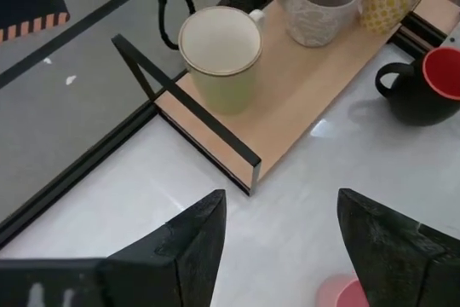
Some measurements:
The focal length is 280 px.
1. Imagine a barrier running down the right edge of the frame. Which would be nearer to it sideways, the thin black bar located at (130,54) or the cream mug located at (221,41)?
The cream mug
2. From the camera's view, which way would the thin black bar have to be slid to move it toward the gripper, left or right?
Right
